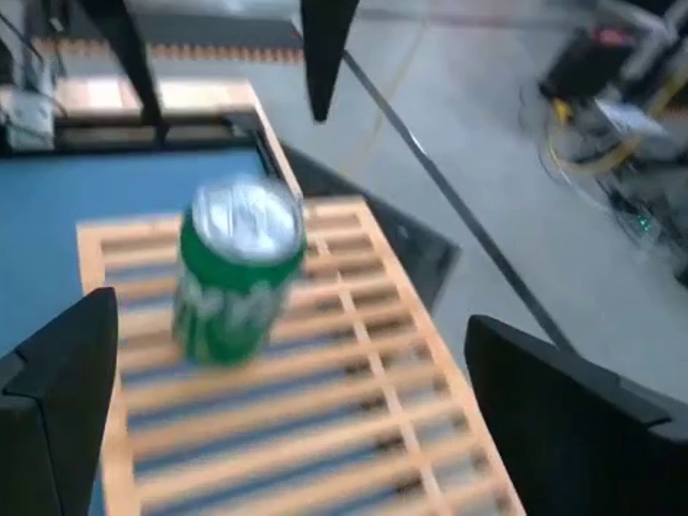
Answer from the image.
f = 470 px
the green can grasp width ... 6.1 cm
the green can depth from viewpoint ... 23.1 cm
